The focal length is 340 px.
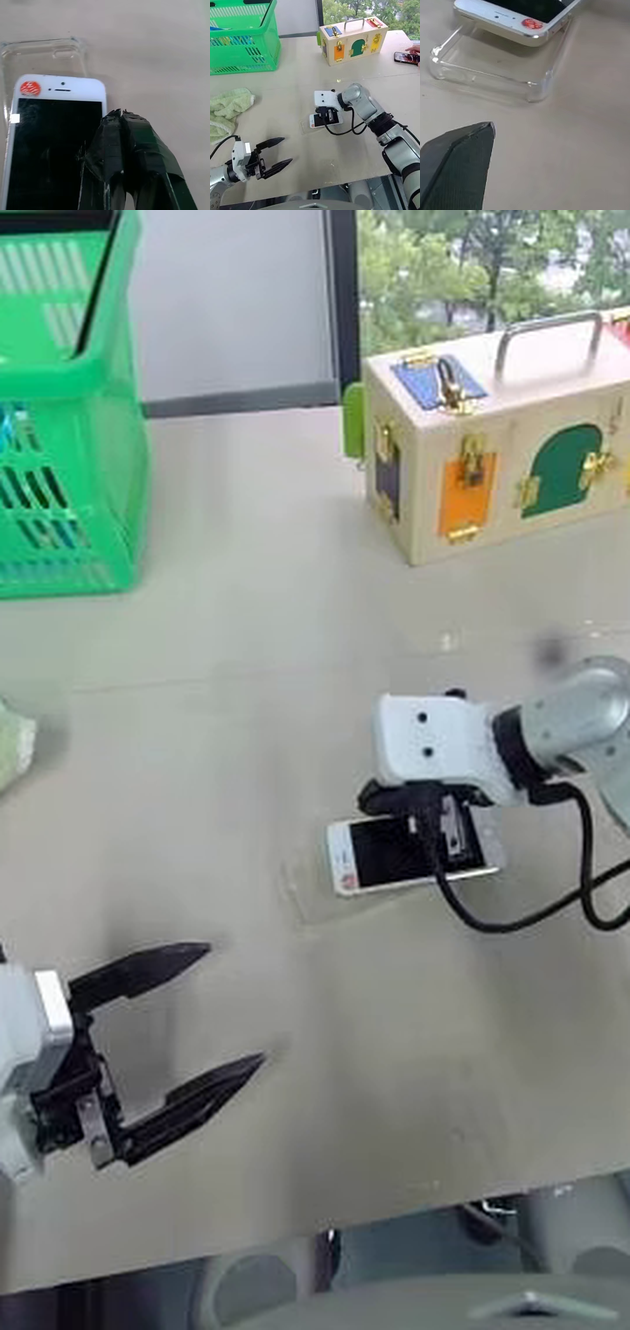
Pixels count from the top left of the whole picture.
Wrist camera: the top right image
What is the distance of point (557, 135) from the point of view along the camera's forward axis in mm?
156

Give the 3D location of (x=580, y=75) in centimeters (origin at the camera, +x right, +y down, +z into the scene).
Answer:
(3.2, -1.7, 19.2)

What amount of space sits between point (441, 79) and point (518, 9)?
67mm

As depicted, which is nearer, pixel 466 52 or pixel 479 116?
pixel 479 116

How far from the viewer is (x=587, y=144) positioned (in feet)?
0.499

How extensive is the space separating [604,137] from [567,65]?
2.28 inches

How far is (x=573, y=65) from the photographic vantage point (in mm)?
198

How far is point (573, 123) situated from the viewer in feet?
0.532

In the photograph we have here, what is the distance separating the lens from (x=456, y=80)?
18.1 centimetres

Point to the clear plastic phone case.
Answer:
(495, 73)

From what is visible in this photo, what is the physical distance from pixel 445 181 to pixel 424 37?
15.2 cm

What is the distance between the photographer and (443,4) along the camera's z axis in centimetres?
23.6

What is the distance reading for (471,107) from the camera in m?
0.168

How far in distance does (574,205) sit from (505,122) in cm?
5.2

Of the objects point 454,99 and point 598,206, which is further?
point 454,99

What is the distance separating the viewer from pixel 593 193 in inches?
5.22

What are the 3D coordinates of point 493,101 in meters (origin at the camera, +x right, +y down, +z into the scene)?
(-0.015, -0.002, 0.172)

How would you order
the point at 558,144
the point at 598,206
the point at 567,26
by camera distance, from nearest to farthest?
the point at 598,206
the point at 558,144
the point at 567,26
